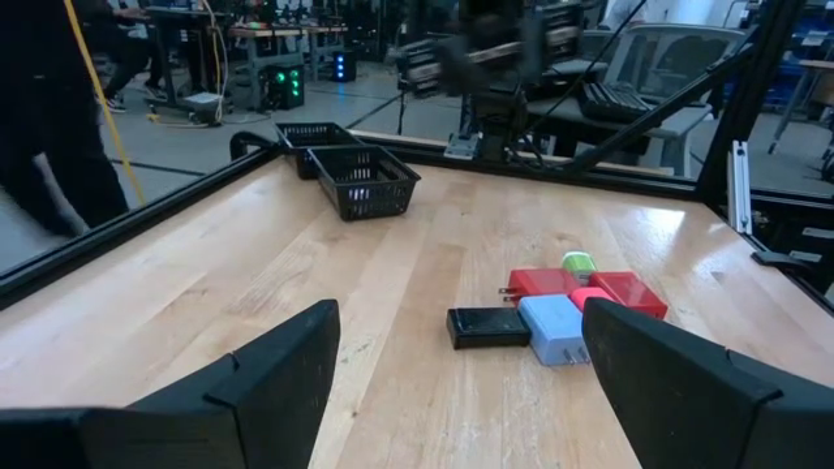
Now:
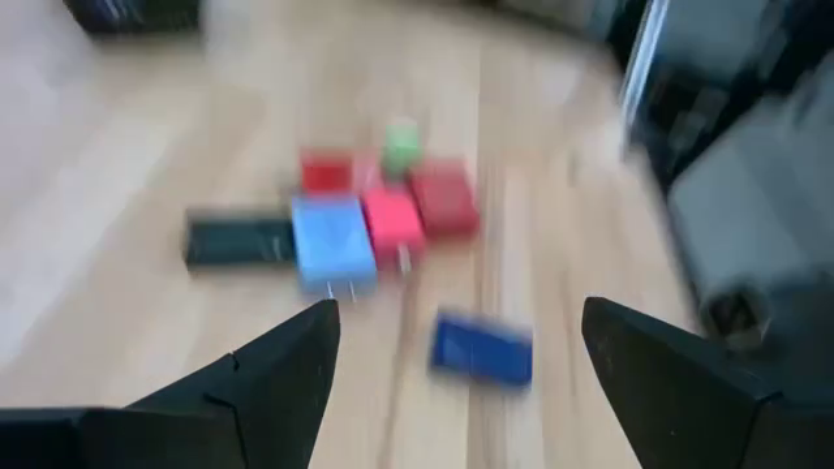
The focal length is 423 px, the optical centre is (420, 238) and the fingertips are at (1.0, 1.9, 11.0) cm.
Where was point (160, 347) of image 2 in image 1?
[453, 399]
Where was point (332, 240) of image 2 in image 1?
[560, 317]
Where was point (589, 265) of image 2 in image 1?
[774, 342]
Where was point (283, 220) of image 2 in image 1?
[511, 309]
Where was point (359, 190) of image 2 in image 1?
[562, 287]
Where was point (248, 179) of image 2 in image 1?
[469, 290]
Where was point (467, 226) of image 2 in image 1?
[658, 309]
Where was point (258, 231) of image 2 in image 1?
[496, 316]
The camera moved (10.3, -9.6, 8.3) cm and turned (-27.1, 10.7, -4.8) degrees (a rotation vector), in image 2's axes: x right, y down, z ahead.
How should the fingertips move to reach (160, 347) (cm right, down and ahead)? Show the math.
Same point in image 1: (453, 399)
Lens distortion: small
With the camera's turn undone = (453, 399) rotated by (27.1, -10.7, 4.8) degrees = (368, 190)
Parallax in x = 368 − 160 = 208 px
Pixels from centre = 368 − 420 = -52 px
Depth = (focal length × move right − pixels from centre × move ahead) ÷ parallax = (423 × 10.3 − (-52) × 8.3) ÷ 208 = (4356.9 − (-431.6)) ÷ 208 = 4788.5 ÷ 208 = 23.0 cm
Right of the camera ≈ -14.3 cm
Down from the camera ≈ 6.0 cm
Offset = (right, down, depth) − fingertips = (-14.3, 6.0, 23.0) − (1.0, 1.9, 11.0) = (-15.3, 4.1, 12.0) cm
Between the fingers? no
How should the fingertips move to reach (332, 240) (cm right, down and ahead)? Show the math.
Same point in image 1: (560, 317)
Lens distortion: small
With the camera's turn undone = (560, 317) rotated by (27.1, -10.7, 4.8) degrees = (479, 121)
Parallax in x = 479 − 332 = 147 px
Pixels from centre = 479 − 420 = 59 px
Depth = (focal length × move right − pixels from centre × move ahead) ÷ parallax = (423 × 10.3 − 59 × 8.3) ÷ 147 = (4356.9 − 489.7) ÷ 147 = 3867.2 ÷ 147 = 26.3 cm
Right of the camera = (x − centre x) × depth ÷ focal length = (332 − 420) × 26.3 ÷ 423 = -5.5 cm
Down from the camera = (y − centre y) × depth ÷ focal length = (240 − 238) × 26.3 ÷ 423 = 0.1 cm
Offset = (right, down, depth) − fingertips = (-5.5, 0.1, 26.3) − (1.0, 1.9, 11.0) = (-6.5, -1.8, 15.3) cm
Between the fingers? no
